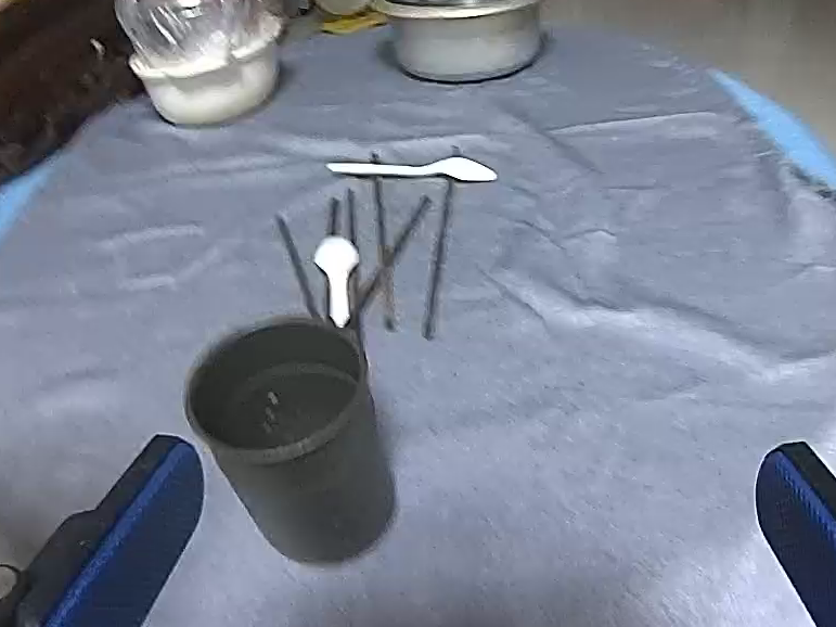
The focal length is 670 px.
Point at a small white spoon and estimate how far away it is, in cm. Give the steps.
Location: (460, 169)
Edges: (330, 169), (492, 169)
Size in pixels = 492 - 330 = 162 px
Real size ~ 14.9 cm
Depth = focal length * real size / size in pixels = 670 * 14.9 / 162 = 61.6 cm
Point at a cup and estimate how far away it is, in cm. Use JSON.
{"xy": [279, 399], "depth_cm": 29.6}
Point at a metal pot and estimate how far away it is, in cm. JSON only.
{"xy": [465, 12], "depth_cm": 67.8}
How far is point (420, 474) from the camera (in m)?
0.340
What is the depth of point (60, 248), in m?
0.529
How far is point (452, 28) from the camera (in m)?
0.700
